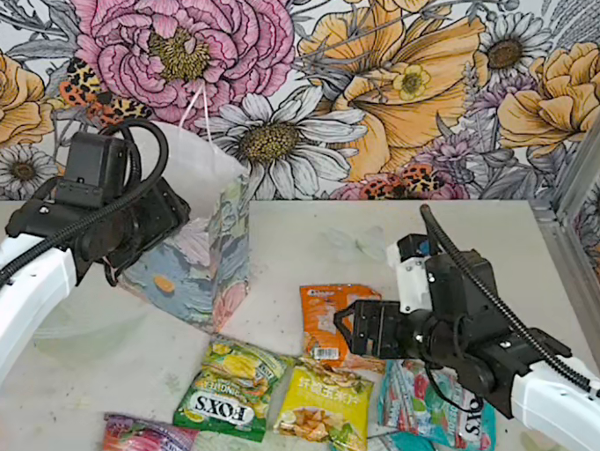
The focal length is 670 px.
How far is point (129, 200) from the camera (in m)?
0.640
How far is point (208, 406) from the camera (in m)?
0.953
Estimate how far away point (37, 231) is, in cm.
61.3
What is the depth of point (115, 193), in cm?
69.4
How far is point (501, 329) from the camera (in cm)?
67.6
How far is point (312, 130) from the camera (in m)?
1.154
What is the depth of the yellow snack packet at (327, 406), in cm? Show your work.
Edge pixels: (286, 391), (368, 421)
Actual size ≈ 12.3 cm
Size in the image = sqrt((368 - 286)^2 + (421 - 391)^2) = 87 px
Distance from the camera = focal length * actual size / size in the image = 670 * 12.3 / 87 = 94.7 cm
